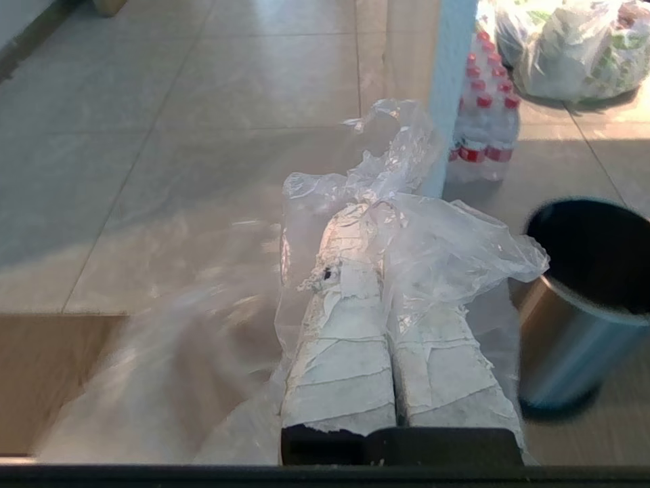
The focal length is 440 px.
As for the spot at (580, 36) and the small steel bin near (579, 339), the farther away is the spot at (580, 36).
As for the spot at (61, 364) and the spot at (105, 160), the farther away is the spot at (105, 160).
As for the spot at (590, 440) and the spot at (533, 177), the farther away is the spot at (533, 177).
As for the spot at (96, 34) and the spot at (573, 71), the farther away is the spot at (96, 34).
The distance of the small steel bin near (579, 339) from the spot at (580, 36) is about 40in.
